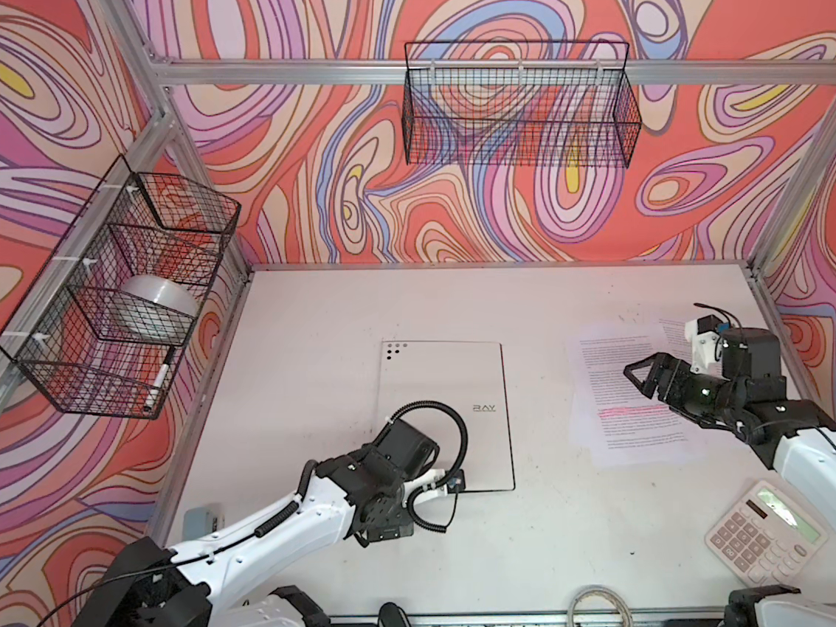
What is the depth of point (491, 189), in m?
1.141
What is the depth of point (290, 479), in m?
0.564
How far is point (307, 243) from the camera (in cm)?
122.7
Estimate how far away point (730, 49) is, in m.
0.933
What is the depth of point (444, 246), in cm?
124.7
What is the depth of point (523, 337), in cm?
110.8
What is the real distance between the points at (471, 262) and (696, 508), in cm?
70.0
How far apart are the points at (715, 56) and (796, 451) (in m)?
0.714
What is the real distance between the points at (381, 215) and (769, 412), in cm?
85.4
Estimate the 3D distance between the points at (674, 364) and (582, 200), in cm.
52.6
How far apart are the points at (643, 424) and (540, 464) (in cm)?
20.7
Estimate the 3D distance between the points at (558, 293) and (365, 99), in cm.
59.3
